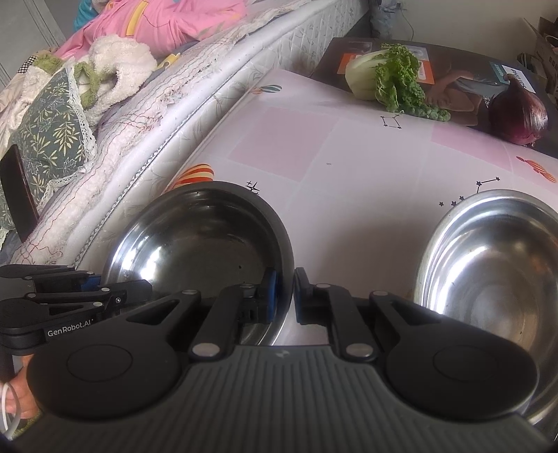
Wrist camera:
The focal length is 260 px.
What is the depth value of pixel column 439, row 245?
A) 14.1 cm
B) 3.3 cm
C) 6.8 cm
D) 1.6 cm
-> A)
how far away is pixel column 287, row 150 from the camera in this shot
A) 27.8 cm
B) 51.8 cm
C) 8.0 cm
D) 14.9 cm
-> A)
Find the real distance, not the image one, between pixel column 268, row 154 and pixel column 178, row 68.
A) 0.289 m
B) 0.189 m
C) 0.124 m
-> A)
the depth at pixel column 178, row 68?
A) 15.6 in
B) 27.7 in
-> A)
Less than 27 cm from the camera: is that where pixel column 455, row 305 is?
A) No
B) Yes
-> B)
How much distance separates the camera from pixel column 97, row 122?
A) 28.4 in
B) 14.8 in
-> B)
